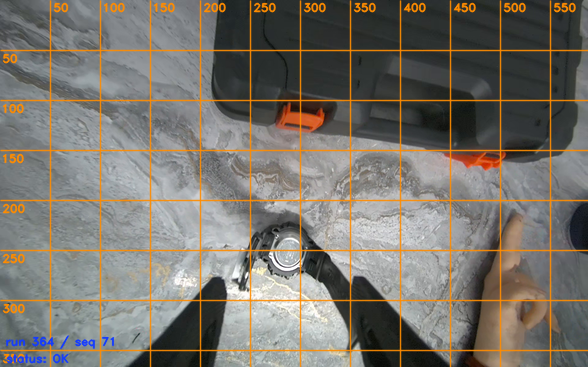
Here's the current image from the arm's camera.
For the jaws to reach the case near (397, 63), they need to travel 3.5 inches right, 3.5 inches up and 5.0 inches forward.
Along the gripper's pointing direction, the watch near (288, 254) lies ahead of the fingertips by 3.7 inches.
